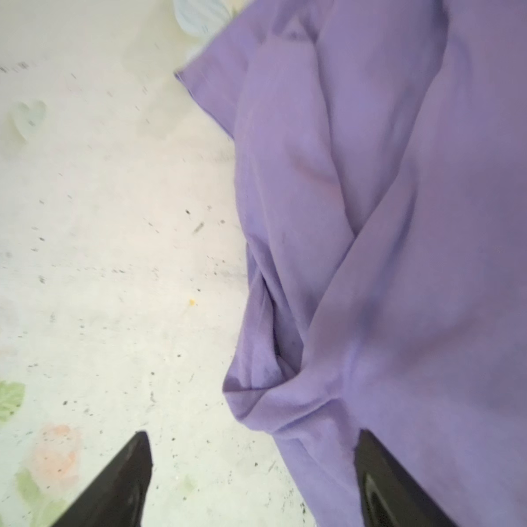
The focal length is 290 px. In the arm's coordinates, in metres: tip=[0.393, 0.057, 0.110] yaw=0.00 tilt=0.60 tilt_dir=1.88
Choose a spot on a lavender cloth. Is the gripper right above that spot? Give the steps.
Lavender cloth: pixel (477, 229)
Spot straight below the gripper: (275, 389)
Offset right in the image: about 0.094 m
Offset up in the image: about 0.074 m
Image right, in the arm's axes = (cos(yaw), sin(yaw)) = (cos(0.00), sin(0.00)) = (1.000, 0.000)
Image up, in the arm's axes = (-sin(yaw), cos(yaw)) = (0.000, 1.000)
Move = offset right * image right + offset up * image up = 0.094 * (1.000, 0.000) + 0.074 * (0.000, 1.000) = (0.094, 0.074) m
New position = tip + move = (0.393, 0.057) + (0.094, 0.074) = (0.487, 0.131) m
Length of the move = sqrt(0.094^2 + 0.074^2) = 0.120 m
Lined up (within 0.02 m)? 0.120 >= 0.02, so no
